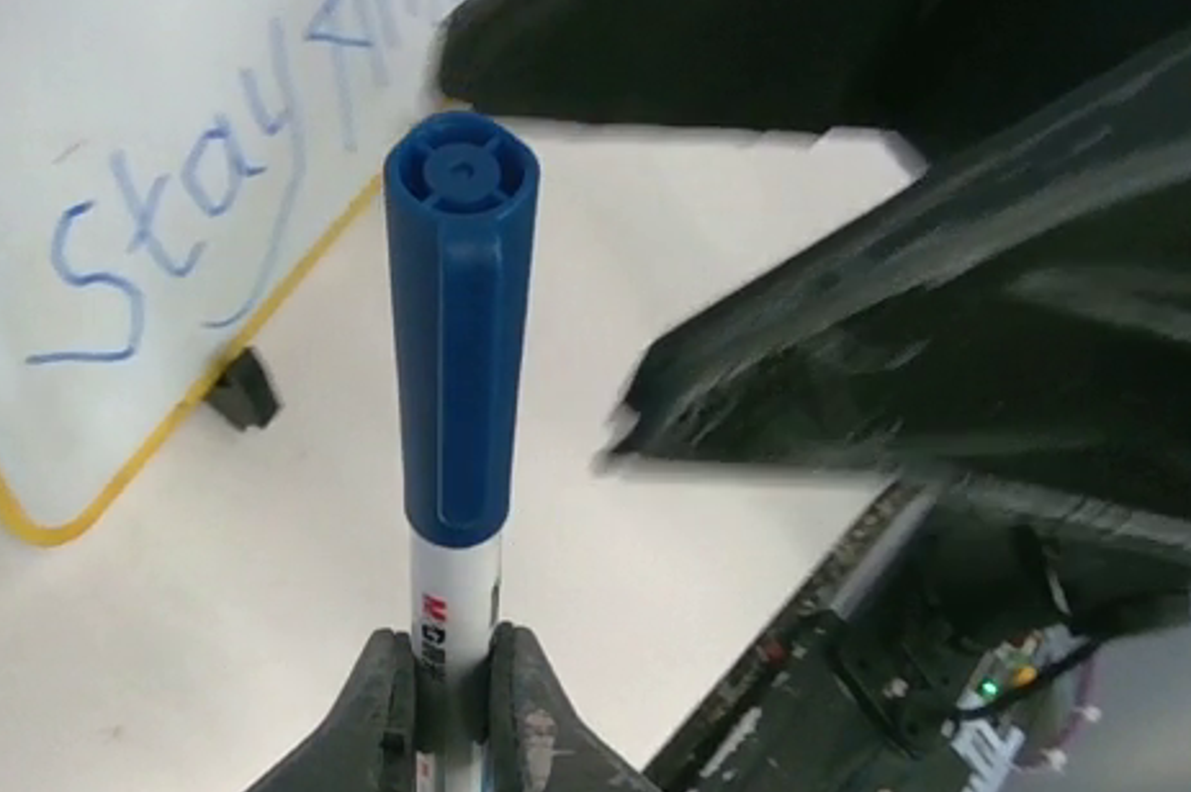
The blue cap located at (464, 176) is approximately 11 mm in width.
Depth comparison of the whiteboard located at (78, 81) and the blue cap located at (464, 176): the farther is the whiteboard.
Based on the photo, the length of the blue cap located at (464, 176) is estimated at 41 mm.
